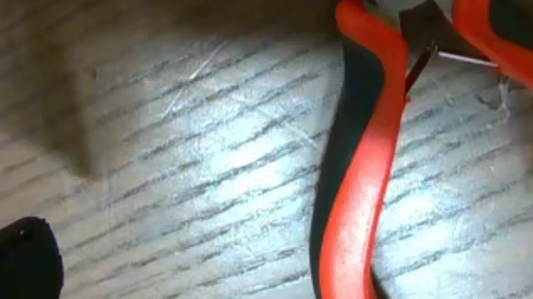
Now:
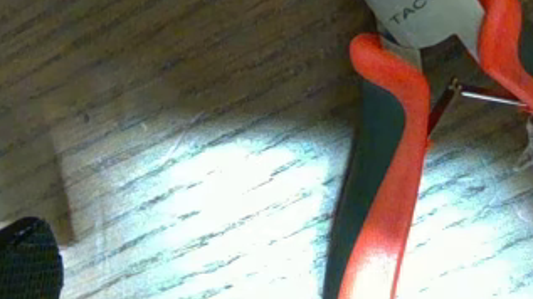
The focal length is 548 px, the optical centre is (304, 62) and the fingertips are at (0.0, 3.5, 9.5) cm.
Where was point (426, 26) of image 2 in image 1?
out of view
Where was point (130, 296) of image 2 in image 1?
[133, 239]
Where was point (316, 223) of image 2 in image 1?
[304, 174]
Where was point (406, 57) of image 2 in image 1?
[386, 20]
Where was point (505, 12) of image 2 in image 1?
out of view
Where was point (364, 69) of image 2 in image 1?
[348, 31]
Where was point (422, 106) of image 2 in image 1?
[401, 67]
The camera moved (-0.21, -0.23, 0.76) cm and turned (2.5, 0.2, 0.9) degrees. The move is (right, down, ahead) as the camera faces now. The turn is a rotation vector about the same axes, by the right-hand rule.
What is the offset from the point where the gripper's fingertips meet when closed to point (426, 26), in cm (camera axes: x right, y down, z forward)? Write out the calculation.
In image 1: out of view, so can't triangulate
Depth: about 7.7 cm
Right of the camera = (x - centre x) * depth / focal length = (426 - 304) * 7.7 / 548 = 1.7 cm
Down from the camera = (y - centre y) * depth / focal length = (26 - 62) * 7.7 / 548 = -0.5 cm
From the fingertips = (right, down, depth) - fingertips = (1.7, -0.5, 7.7) - (0.0, 3.5, 9.5) = (1.7, -4.0, -1.8) cm
Is that point where the fingertips would close? no
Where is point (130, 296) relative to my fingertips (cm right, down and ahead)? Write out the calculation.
In image 1: (133, 239)
Lens distortion: small
Corrected for the turn = (133, 239) rotated by (-2.5, -0.2, -0.9) degrees = (131, 269)
Parallax in y = 269 - 296 = -27 px
Pixels from centre = 269 - 62 = 207 px
Depth = (focal length * move down - pixels from centre * move ahead) / parallax = (548 * (-0.23) - 207 * 0.76) / (-27) = (-126.04 - 157.32) / (-27) = -283.36 / (-27) = 10.5 cm
Right of the camera = (x - centre x) * depth / focal length = (130 - 304) * 10.5 / 548 = -3.3 cm
Down from the camera = (y - centre y) * depth / focal length = (296 - 62) * 10.5 / 548 = 4.5 cm
From the fingertips = (right, down, depth) - fingertips = (-3.3, 4.5, 10.5) - (0.0, 3.5, 9.5) = (-3.3, 1.0, 1.0) cm
Is that point where the fingertips would close? maybe
